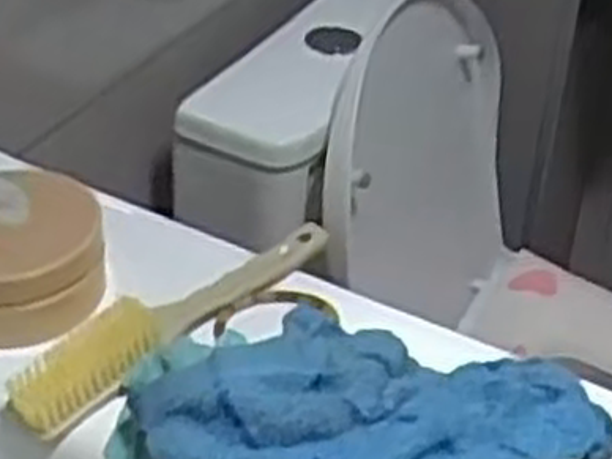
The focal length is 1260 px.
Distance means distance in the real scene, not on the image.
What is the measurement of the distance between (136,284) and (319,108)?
37.2 cm

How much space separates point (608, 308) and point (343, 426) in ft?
2.78

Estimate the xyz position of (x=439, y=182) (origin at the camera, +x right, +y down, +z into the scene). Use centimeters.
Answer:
(15.5, -5.5, 146.0)

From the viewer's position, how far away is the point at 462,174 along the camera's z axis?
1.46 metres

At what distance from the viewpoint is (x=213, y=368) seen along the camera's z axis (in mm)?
628

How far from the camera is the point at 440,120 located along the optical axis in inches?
53.44

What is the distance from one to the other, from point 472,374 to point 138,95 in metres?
0.52

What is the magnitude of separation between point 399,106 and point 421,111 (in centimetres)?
2.9

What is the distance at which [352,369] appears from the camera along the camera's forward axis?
65.7 centimetres

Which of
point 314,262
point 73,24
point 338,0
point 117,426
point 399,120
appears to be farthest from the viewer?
point 73,24

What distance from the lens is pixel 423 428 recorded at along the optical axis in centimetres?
61.3

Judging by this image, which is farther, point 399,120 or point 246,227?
point 399,120

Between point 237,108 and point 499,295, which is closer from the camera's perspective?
point 237,108

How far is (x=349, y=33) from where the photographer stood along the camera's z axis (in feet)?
3.98

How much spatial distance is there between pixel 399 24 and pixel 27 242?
52.7 cm

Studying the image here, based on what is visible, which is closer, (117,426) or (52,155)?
(117,426)

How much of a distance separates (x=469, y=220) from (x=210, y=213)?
0.49 m

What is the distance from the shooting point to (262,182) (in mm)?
1112

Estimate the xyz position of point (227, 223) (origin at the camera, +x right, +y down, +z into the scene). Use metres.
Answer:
(-0.071, -0.006, 1.161)

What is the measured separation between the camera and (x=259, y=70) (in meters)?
1.16

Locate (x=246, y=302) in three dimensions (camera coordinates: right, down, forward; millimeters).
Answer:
(-35, 43, 756)

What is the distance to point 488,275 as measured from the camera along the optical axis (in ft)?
4.68

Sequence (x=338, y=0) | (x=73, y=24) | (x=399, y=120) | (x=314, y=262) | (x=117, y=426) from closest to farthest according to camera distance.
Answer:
(x=117, y=426)
(x=314, y=262)
(x=338, y=0)
(x=399, y=120)
(x=73, y=24)
